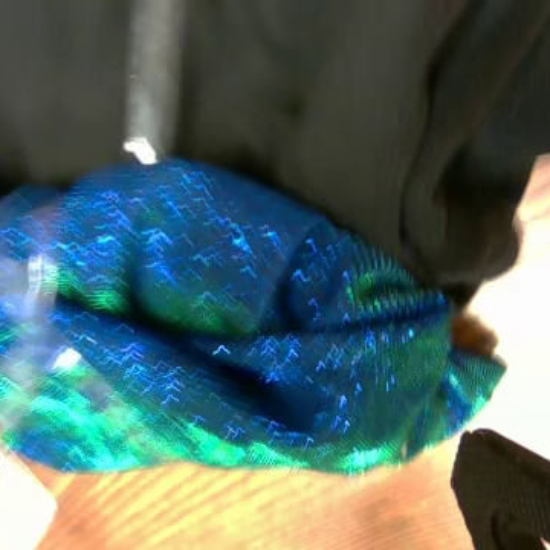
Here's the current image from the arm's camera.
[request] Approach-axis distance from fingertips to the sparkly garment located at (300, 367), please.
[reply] 64 mm
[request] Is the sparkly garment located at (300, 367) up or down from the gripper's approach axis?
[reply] down
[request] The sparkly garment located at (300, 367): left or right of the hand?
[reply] right
